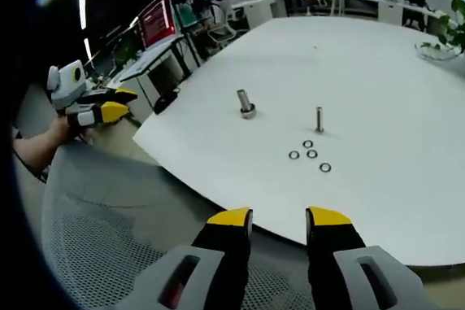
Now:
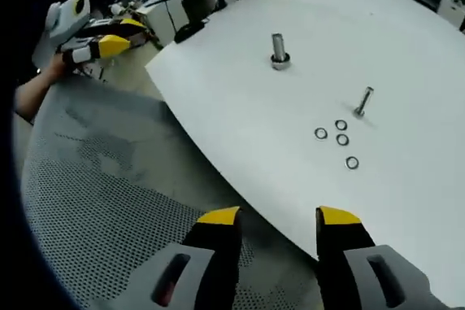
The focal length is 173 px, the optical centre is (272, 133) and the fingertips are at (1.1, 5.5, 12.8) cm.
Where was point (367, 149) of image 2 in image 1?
[334, 155]
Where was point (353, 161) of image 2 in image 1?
[326, 166]
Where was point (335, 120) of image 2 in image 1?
[302, 141]
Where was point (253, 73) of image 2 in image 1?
[226, 126]
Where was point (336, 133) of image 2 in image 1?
[305, 150]
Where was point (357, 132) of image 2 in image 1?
[322, 145]
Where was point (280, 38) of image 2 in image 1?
[243, 93]
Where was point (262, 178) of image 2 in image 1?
[255, 202]
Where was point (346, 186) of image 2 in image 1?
[326, 187]
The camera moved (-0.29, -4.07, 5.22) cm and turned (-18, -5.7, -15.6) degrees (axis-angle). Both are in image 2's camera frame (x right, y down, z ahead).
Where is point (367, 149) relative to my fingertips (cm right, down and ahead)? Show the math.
Same point in image 1: (334, 155)
Lens distortion: significant, but it mostly cancels in the depth
Without the rotation = (334, 155) rotated by (18, 5.7, 15.6) degrees = (353, 120)
Disparity in y = 120 − 149 = -29 px
Pixels from centre = 120 − 133 = -13 px
Depth = (focal length × move down − pixels from centre × move ahead) / disparity = (173 × (-4.07) − (-13) × 5.22) / (-29) = (-704.11 − (-67.86)) / (-29) = -636.25 / (-29) = 21.9 cm
Right of the camera ≈ 13.5 cm
Down from the camera ≈ 2.3 cm
From the fingertips = (right, down, depth) − fingertips = (13.5, 2.3, 21.9) − (1.1, 5.5, 12.8) = (12.4, -3.2, 9.1) cm
Would closing now pinch that exact spot? no
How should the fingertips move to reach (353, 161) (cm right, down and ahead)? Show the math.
Same point in image 1: (326, 166)
Lens distortion: small
Without the rotation = (326, 166) rotated by (18, 5.7, 15.6) degrees = (340, 128)
Disparity in y = 128 − 161 = -33 px
Pixels from centre = 128 − 133 = -5 px
Depth = (focal length × move down − pixels from centre × move ahead) / disparity = (173 × (-4.07) − (-5) × 5.22) / (-33) = (-704.11 − (-26.1)) / (-33) = -678.01 / (-33) = 20.5 cm
Right of the camera ≈ 10.6 cm
Down from the camera ≈ 3.7 cm
From the fingertips = (right, down, depth) − fingertips = (10.6, 3.7, 20.5) − (1.1, 5.5, 12.8) = (9.5, -1.8, 7.7) cm
Would closing now pinch that exact spot? no
